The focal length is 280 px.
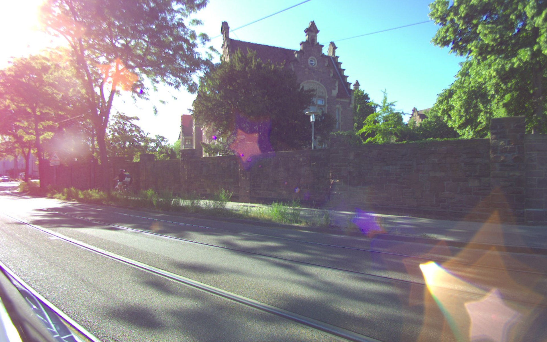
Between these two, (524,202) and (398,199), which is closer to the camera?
(524,202)

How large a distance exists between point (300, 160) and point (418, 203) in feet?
15.0

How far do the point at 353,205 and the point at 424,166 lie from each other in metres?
2.59

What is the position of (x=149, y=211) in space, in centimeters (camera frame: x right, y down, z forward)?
(-500, 168, 1189)

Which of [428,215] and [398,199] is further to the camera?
[398,199]

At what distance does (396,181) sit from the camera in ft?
30.4

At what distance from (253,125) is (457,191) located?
39.4 feet

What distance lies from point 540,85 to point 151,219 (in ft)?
61.9

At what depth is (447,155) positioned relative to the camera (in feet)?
27.5

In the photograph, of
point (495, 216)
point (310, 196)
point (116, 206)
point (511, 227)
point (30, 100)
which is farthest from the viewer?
point (30, 100)

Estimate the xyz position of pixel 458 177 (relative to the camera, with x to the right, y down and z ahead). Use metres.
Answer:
(5.47, 0.21, 8.23)

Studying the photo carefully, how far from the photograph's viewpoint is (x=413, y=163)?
8.97 meters

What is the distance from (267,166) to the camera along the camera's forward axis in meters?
12.7

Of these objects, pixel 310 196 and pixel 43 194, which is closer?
pixel 310 196

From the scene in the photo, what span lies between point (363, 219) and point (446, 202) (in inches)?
96.4

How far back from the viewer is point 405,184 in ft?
29.8

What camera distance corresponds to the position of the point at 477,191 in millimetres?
7963

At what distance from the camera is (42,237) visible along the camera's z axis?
7.06 meters

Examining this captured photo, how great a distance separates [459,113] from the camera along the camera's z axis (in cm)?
1554

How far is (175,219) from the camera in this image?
10.0m

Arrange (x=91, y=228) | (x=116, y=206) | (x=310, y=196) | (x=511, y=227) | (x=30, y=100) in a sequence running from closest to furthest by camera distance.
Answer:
(x=511, y=227)
(x=91, y=228)
(x=310, y=196)
(x=116, y=206)
(x=30, y=100)

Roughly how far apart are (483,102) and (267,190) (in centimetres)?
1140

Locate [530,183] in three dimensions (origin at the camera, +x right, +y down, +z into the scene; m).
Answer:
(6.64, 0.33, 7.22)
